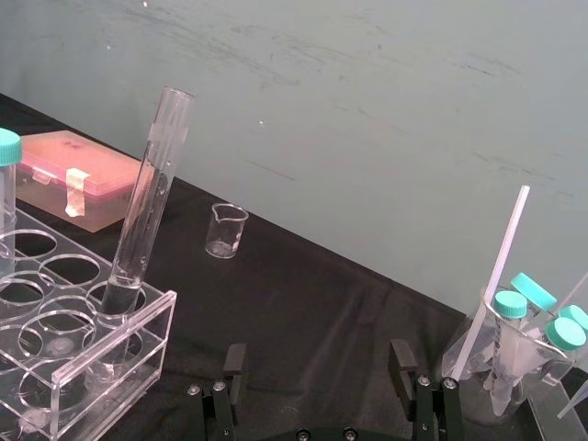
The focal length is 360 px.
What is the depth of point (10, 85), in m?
0.958
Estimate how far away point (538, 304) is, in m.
0.287
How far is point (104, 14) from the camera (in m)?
0.794
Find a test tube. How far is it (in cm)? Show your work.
Pixel: (168, 132)
Opposite edges: (116, 314), (180, 91)
Apparent span = sqrt((180 - 116)^2 + (314 - 91)^2) = 232 px
True span: about 12.8 cm
Depth = focal length * true span / apparent span = 360 * 12.8 / 232 = 19.9 cm
